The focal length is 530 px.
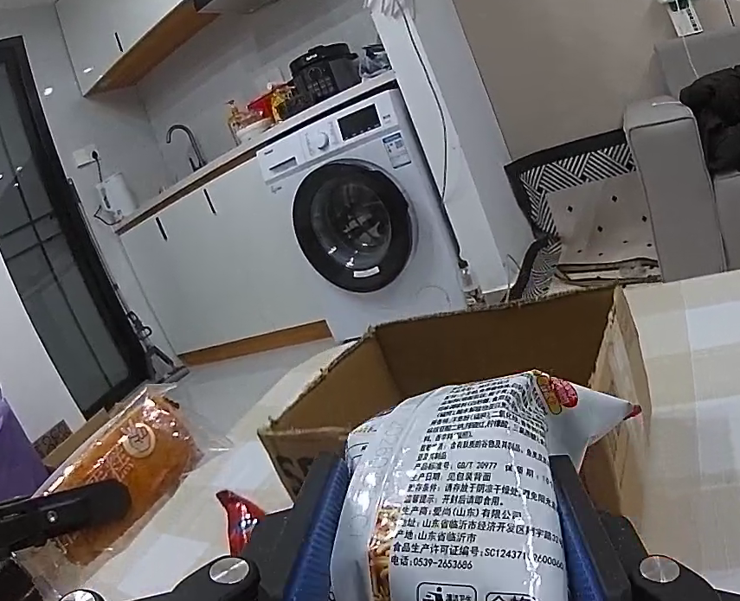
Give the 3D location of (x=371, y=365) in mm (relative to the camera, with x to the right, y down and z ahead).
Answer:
(1, 52, 427)

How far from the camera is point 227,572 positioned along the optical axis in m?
0.08

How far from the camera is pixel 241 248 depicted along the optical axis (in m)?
2.71

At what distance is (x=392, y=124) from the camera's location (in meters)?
1.95

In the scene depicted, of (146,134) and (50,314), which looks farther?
(146,134)

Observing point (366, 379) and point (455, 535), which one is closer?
point (455, 535)

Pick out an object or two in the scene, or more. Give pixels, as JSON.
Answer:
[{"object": "bread", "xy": [131, 458]}, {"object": "box", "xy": [485, 370]}]

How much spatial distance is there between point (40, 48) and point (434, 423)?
3.78m

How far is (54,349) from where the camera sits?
269.4 centimetres

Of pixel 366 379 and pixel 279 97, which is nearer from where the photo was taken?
pixel 366 379

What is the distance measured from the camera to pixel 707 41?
178.4 cm

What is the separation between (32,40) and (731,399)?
12.626ft

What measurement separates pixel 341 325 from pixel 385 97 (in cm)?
104.8

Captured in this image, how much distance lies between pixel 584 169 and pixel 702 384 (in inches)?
89.89

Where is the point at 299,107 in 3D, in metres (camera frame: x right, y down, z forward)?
(-0.363, -0.941, 2.467)

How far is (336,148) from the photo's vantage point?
210.5 cm

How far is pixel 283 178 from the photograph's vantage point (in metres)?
2.31

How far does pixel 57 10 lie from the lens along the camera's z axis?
9.281 ft
